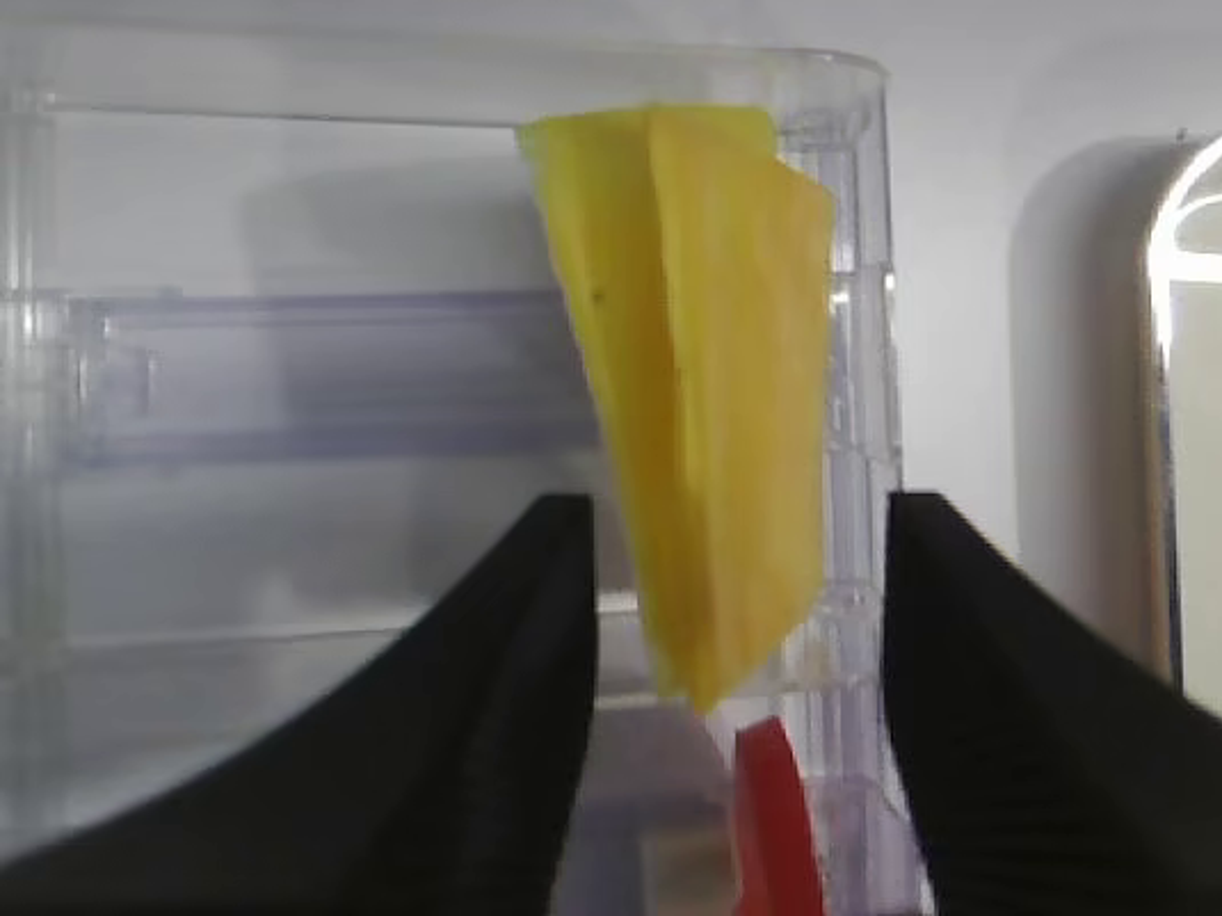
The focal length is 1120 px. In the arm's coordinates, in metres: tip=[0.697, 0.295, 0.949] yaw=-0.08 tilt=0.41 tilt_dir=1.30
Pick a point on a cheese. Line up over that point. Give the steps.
Cheese: pixel (688, 380)
Where the gripper would land: (715, 518)
Gap right in the image ≈ -0.004 m
Gap up in the image ≈ 0.020 m
Image right, in the arm's axes = (cos(yaw), sin(yaw)) = (cos(-0.08), sin(-0.08)) = (0.997, -0.080)
Image up, in the arm's axes = (-sin(yaw), cos(yaw)) = (0.080, 0.997)
Move = gap right * image right + gap up * image up = -0.004 * (0.997, -0.080) + 0.020 * (0.080, 0.997) = (-0.002, 0.020) m
Goal = tip + move = (0.697, 0.295) + (-0.002, 0.020) = (0.695, 0.315) m
Length of the move = sqrt((-0.002)^2 + 0.020^2) = 0.02010 m
Lined up already (within 0.02 m)? 0.02010 >= 0.02, so no
